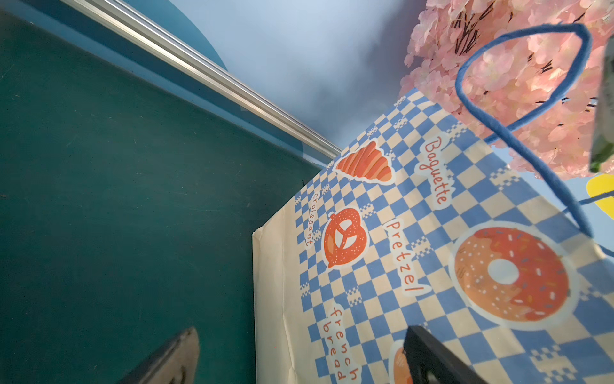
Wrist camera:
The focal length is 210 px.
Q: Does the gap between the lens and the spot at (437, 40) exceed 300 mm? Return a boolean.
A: true
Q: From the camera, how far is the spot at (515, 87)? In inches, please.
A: 12.3 in
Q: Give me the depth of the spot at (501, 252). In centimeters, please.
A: 11.8 cm
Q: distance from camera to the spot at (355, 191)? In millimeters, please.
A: 207 mm
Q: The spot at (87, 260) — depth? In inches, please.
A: 7.5 in
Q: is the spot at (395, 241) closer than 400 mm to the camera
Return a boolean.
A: true
